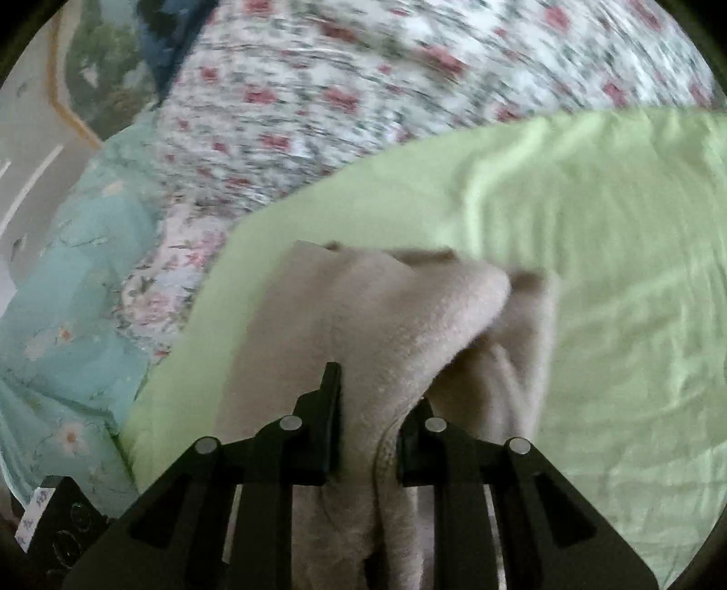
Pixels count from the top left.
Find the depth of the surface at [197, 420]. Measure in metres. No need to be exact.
0.34 metres.

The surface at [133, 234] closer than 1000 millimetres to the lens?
Yes.

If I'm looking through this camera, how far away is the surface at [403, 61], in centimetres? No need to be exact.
22 centimetres.

